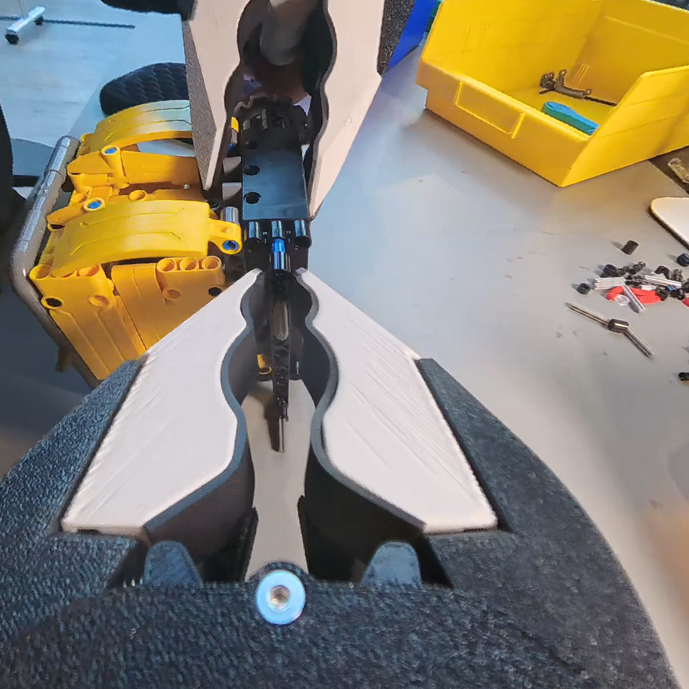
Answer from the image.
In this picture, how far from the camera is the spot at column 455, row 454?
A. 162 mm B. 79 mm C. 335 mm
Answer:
B.
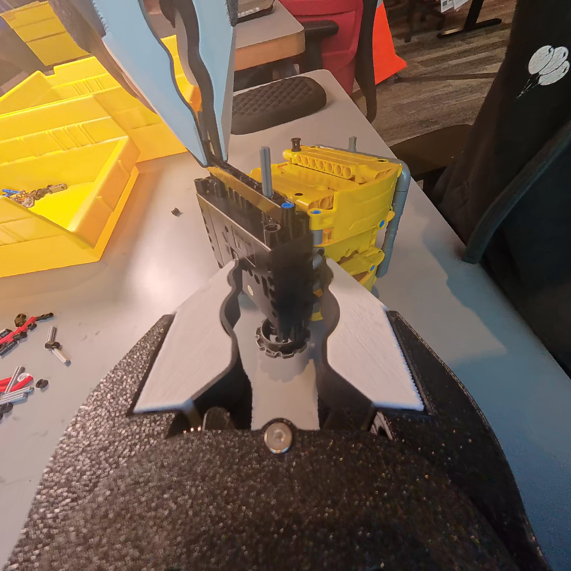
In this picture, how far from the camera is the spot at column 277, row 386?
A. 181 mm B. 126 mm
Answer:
A.
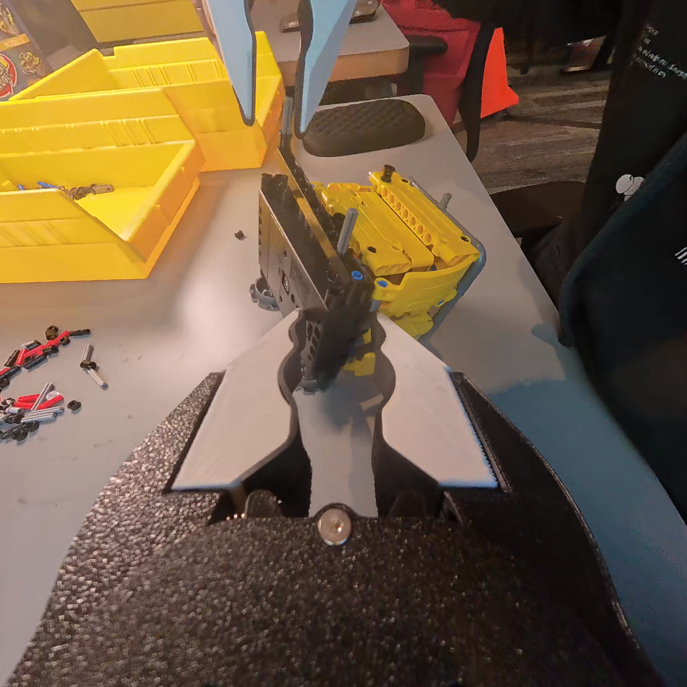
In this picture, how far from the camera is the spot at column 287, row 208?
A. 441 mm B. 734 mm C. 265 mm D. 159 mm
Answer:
D.
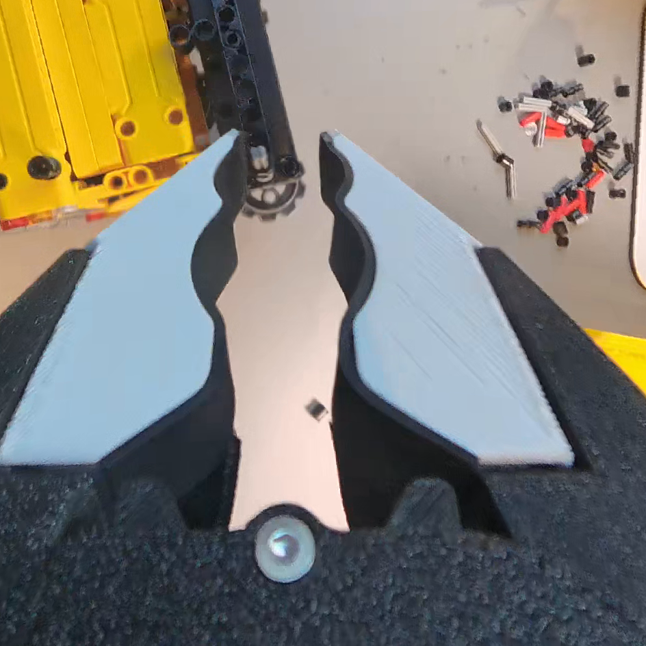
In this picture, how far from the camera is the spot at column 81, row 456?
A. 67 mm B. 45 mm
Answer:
A.
